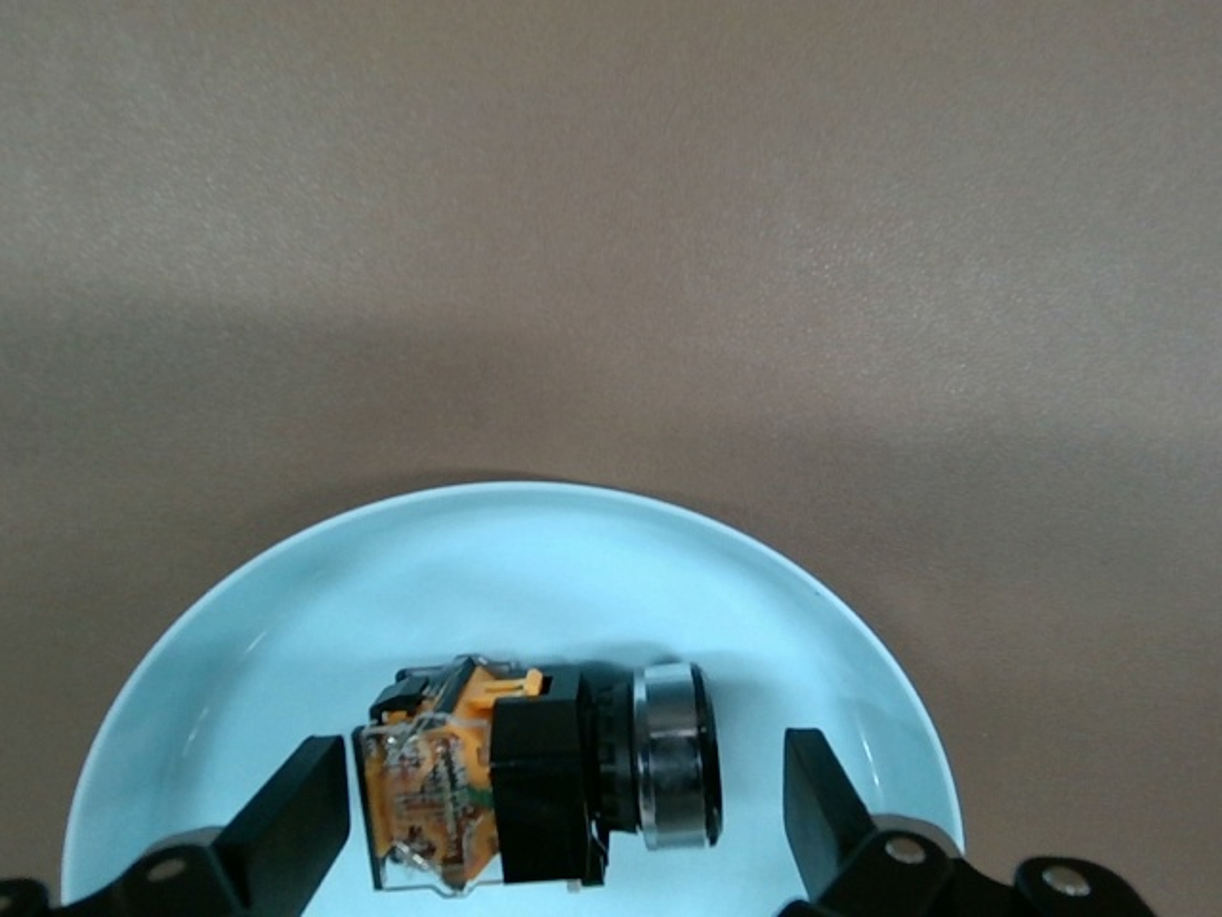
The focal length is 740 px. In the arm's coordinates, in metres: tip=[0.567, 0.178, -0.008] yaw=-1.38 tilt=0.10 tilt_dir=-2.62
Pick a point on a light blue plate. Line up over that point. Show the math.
Light blue plate: at (503, 572)
Spot straight below the gripper: (570, 746)
Error right in the picture ≈ -0.014 m
Error up in the picture ≈ 0.040 m
Picture right, in the arm's axes = (cos(yaw), sin(yaw)) = (cos(-1.38), sin(-1.38)) = (0.190, -0.982)
Picture up, in the arm's axes = (-sin(yaw), cos(yaw)) = (0.982, 0.190)
Move = error right · picture right + error up · picture up = -0.014 · (0.190, -0.982) + 0.040 · (0.982, 0.190) = (0.037, 0.021) m
Target = tip + move = (0.567, 0.178) + (0.037, 0.021) = (0.604, 0.199) m
Distance to move = √(0.037² + 0.021²) = 0.043 m
Already lined up (within 0.02 m)? 0.043 ≥ 0.02, so no
